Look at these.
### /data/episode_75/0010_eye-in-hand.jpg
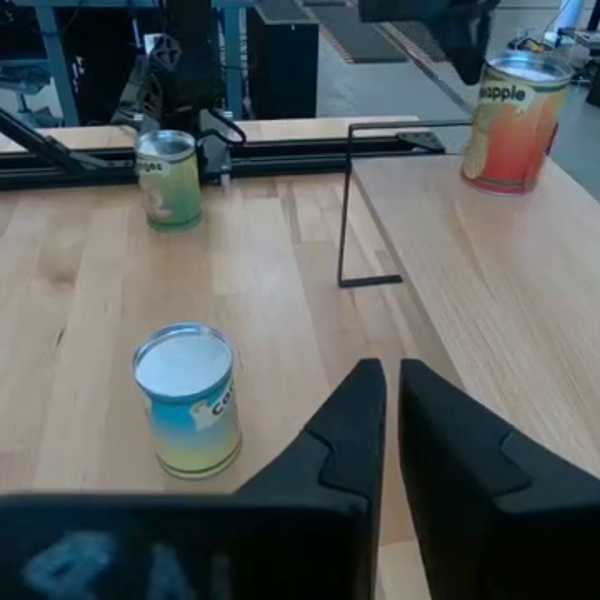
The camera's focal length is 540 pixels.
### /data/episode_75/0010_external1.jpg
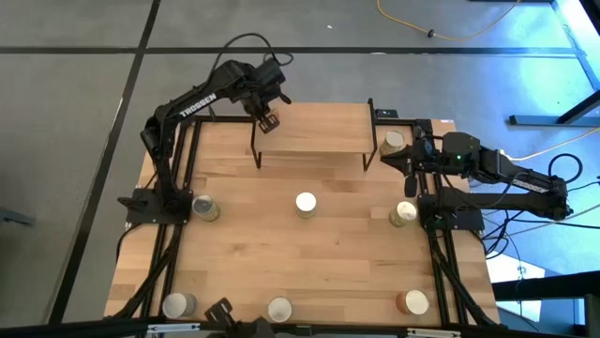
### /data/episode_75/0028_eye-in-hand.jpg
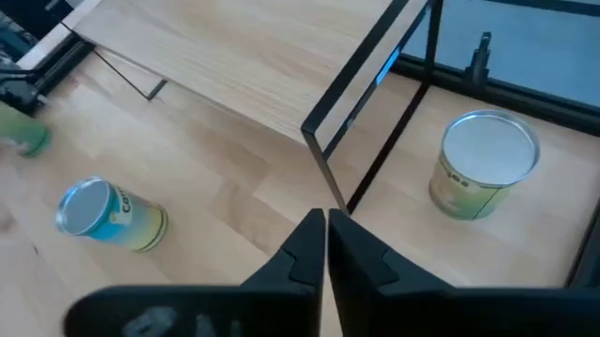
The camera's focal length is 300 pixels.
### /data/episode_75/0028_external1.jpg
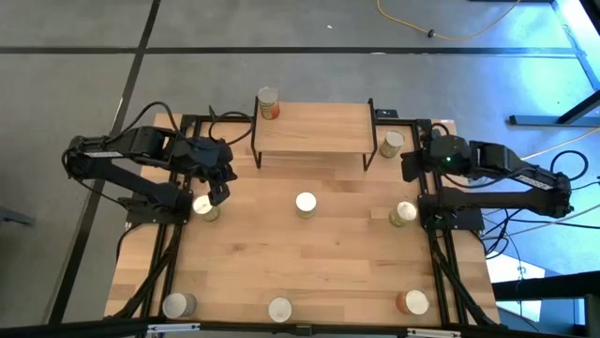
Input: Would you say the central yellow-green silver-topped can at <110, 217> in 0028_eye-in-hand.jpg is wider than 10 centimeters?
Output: No
